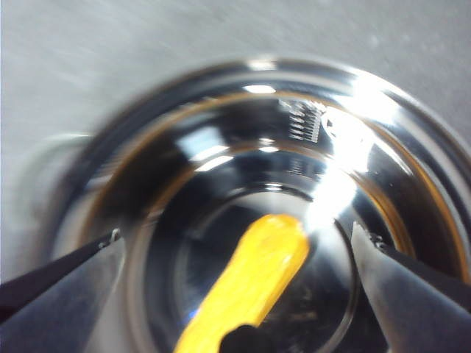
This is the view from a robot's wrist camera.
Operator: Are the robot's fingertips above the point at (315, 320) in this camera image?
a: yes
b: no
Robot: a
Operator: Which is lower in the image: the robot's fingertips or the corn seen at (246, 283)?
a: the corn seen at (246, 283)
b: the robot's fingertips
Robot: a
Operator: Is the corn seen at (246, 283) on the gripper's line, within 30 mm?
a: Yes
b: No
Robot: b
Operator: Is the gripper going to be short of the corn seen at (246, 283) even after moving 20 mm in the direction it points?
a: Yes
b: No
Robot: a
